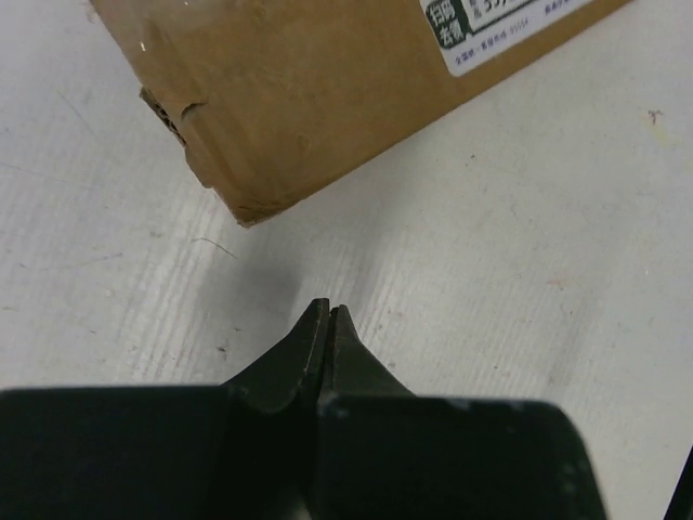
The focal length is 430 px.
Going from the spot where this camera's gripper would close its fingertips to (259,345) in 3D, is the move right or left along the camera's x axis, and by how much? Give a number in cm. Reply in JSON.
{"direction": "left", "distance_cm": 3.3}

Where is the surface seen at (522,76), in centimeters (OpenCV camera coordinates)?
(8.7, -9.1, 20.5)

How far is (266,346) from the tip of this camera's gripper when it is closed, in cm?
5.6

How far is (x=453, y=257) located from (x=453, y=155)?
0.048m

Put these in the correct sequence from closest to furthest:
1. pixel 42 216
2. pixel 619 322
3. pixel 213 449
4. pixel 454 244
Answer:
pixel 213 449 < pixel 42 216 < pixel 454 244 < pixel 619 322

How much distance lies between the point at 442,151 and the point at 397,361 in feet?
0.335

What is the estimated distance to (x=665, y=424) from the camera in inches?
9.51

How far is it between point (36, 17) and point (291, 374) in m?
0.178

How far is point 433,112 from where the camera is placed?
0.124 m

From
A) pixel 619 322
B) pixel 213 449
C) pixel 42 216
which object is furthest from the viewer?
pixel 619 322

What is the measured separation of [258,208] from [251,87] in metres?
0.032

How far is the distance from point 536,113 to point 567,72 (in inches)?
1.06

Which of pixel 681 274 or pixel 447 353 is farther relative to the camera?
pixel 681 274

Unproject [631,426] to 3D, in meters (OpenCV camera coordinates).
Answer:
(0.162, 0.091, 0.237)

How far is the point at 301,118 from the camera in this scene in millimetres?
115

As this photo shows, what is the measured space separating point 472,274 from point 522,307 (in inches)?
1.31

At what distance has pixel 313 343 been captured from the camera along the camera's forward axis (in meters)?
0.103

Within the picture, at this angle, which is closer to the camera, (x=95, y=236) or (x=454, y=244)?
(x=95, y=236)

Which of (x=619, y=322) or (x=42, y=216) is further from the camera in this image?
(x=619, y=322)

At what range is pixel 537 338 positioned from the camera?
22.0 centimetres

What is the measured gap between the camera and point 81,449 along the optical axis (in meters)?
0.031

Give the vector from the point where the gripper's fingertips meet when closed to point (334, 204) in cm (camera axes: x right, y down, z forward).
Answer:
(0.0, -4.4, 4.3)

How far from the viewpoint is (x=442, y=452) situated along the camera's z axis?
0.031 metres

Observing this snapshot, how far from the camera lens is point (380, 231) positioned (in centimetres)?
19.8

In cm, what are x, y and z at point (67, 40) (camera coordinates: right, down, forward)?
(-10.9, -8.8, 16.6)

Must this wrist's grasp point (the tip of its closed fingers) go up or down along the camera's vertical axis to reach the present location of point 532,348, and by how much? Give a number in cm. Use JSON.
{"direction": "down", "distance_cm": 2.6}

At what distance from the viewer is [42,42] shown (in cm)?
16.4
